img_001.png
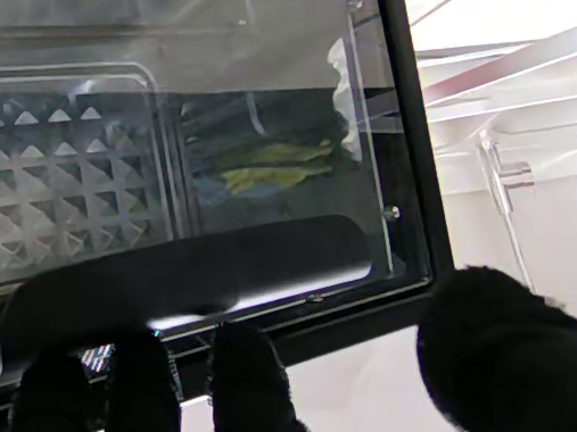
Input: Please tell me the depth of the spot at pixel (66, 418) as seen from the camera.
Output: Depth: 10.9 cm.
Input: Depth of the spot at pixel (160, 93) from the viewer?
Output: Close to 21.4 cm.
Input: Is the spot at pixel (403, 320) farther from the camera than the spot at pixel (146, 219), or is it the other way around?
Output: The spot at pixel (403, 320), it's more distant.
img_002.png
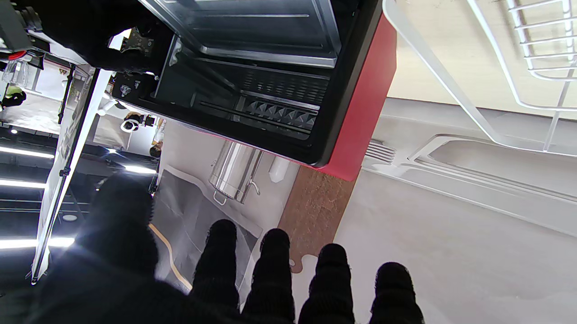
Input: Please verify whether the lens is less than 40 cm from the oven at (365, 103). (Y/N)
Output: Y
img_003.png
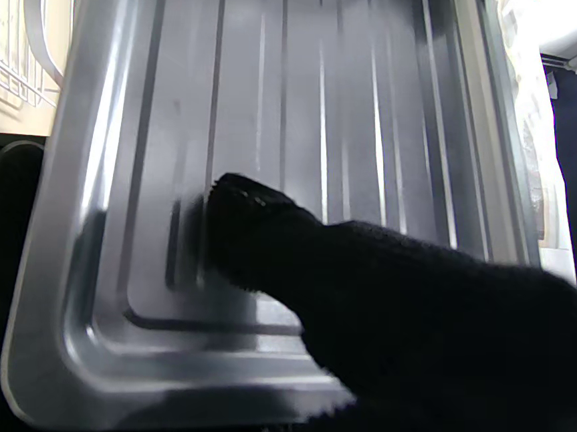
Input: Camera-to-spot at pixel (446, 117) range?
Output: Roughly 18.6 cm from the viewpoint.
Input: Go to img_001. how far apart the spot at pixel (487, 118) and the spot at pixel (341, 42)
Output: approx 55.8 cm
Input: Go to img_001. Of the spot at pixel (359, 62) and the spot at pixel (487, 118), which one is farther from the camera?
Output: Farther: the spot at pixel (487, 118)
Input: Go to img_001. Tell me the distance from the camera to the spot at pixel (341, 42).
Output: 26.1 cm, roughly.
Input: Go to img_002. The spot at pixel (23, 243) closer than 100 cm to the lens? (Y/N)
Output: N
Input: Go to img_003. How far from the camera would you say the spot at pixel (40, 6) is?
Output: About 18.7 cm.
